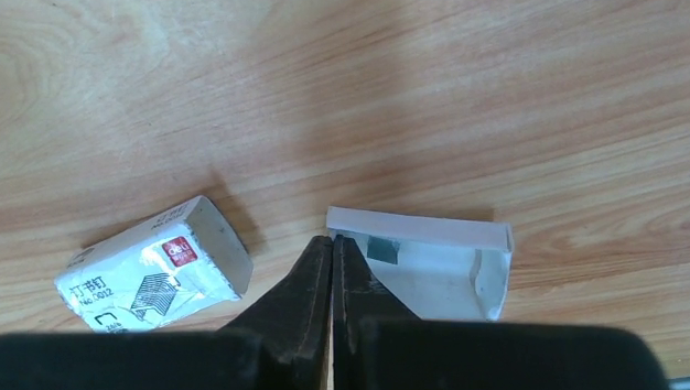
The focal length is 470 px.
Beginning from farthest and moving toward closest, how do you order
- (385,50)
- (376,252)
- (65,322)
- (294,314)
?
1. (65,322)
2. (376,252)
3. (385,50)
4. (294,314)

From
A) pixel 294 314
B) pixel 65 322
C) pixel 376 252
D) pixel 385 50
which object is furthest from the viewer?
pixel 65 322

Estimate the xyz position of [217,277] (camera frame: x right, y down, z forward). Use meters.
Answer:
(-0.038, 0.024, 0.138)

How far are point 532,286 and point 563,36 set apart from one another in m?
0.083

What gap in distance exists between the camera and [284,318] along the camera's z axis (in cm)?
8.4

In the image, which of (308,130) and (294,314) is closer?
(294,314)

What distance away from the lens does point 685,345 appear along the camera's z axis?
0.174 meters

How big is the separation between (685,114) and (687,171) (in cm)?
1.9

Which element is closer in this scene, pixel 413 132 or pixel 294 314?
pixel 294 314

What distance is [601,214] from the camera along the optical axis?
148 millimetres

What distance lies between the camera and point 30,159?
5.62 inches

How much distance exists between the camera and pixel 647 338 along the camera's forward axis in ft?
0.569

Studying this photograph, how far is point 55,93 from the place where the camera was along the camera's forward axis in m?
0.132

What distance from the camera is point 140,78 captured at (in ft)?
0.425

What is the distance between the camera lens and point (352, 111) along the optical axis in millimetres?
133

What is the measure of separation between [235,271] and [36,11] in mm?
90

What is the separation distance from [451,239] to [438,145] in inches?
1.17

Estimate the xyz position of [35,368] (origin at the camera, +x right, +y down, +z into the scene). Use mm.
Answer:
(-22, 12, 32)

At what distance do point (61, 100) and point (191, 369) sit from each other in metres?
0.129

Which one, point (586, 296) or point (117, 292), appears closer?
point (117, 292)

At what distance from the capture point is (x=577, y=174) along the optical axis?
0.464ft

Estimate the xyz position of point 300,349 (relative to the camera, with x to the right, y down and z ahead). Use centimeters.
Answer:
(-0.6, 2.2, 6.6)
